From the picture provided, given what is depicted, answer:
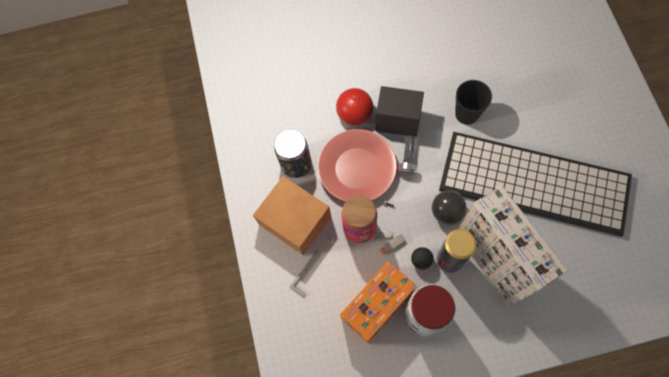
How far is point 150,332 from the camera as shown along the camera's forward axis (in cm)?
193.9

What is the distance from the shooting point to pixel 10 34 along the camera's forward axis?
2357mm

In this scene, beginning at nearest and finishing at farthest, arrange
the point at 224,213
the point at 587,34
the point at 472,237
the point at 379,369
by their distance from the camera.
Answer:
the point at 472,237 < the point at 379,369 < the point at 587,34 < the point at 224,213

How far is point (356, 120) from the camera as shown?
3.808 feet

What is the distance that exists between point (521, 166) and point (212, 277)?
3.982ft

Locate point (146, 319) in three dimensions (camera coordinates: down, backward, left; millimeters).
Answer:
(447, -1954, 640)

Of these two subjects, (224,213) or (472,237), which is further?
(224,213)

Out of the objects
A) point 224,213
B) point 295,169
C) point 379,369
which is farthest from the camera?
point 224,213

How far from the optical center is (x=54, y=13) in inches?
91.43

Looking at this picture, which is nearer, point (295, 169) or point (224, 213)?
point (295, 169)

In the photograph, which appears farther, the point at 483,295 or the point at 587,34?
the point at 587,34

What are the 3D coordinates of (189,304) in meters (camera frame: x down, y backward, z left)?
(0.398, -1.963, 0.497)

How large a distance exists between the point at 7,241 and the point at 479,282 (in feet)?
5.758

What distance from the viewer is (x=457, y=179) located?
1.144 metres

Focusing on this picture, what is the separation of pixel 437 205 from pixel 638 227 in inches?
15.62

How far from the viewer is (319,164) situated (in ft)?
3.809

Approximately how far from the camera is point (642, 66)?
2.163 metres

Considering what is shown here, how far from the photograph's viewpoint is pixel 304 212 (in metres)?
1.080

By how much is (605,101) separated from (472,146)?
304 millimetres

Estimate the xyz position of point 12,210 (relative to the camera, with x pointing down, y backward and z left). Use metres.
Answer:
(0.081, -2.107, 1.185)

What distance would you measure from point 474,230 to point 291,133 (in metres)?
0.382

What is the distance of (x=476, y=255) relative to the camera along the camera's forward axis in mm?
1077

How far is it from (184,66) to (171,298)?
35.93 inches
